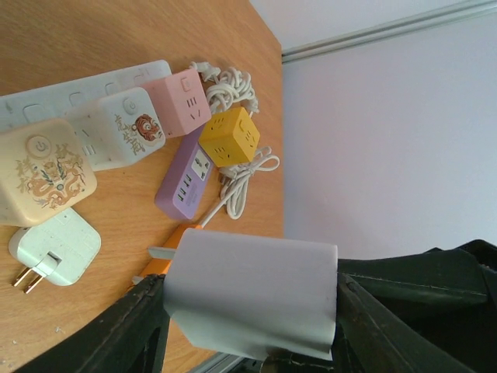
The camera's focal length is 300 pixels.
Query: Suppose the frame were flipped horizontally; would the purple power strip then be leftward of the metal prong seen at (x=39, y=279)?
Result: yes
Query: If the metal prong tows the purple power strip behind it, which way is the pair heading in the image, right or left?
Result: left
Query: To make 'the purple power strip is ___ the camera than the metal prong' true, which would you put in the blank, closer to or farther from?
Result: farther from
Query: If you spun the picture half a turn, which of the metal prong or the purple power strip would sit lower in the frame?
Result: the purple power strip
